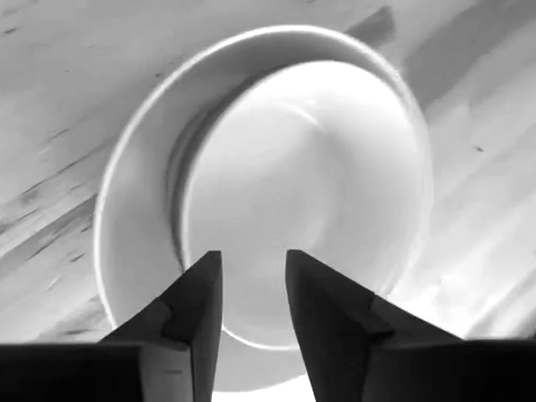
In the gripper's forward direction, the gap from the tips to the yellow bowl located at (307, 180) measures 8.7 centimeters.
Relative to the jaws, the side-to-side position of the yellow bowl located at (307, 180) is 3.3 centimeters right.
